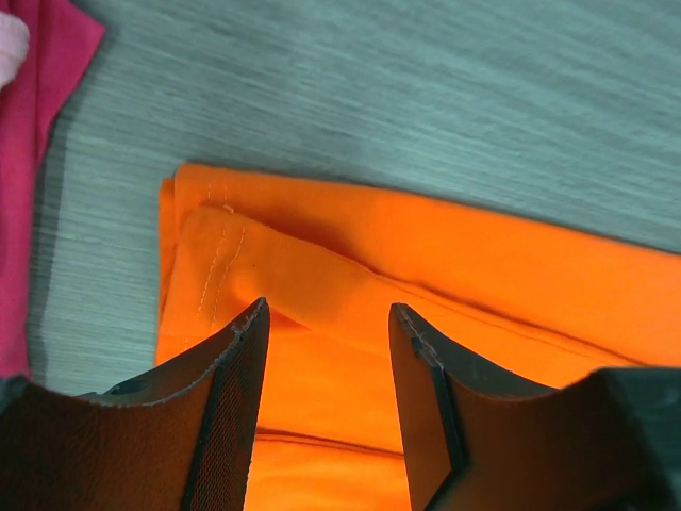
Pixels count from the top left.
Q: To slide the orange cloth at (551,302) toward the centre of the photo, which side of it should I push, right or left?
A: Right
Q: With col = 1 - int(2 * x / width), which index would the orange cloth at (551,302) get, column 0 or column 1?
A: Column 0
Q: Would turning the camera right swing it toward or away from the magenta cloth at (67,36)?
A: Away from
